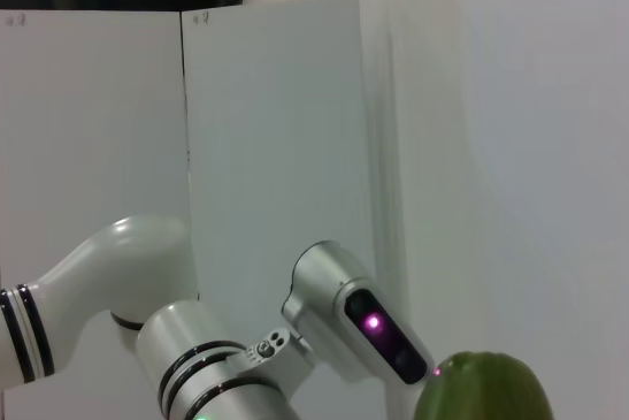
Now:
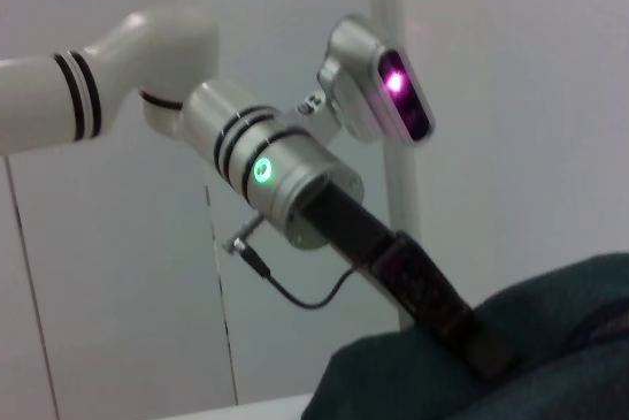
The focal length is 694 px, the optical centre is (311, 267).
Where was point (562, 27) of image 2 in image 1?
[564, 302]
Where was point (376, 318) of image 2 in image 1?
out of view
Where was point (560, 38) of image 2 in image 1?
[562, 313]
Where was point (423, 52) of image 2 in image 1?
[428, 299]
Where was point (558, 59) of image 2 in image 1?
[561, 332]
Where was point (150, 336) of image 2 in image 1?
out of view
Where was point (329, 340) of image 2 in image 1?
out of view
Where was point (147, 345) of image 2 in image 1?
out of view
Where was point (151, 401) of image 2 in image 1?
out of view
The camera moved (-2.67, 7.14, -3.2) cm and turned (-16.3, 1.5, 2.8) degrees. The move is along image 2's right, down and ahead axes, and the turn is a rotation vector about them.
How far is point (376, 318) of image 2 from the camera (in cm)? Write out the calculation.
Same point in image 1: out of view, so can't triangulate
Depth ≈ 144.3 cm
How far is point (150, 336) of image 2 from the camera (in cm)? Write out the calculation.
Same point in image 1: out of view, so can't triangulate
Depth ≈ 151.7 cm
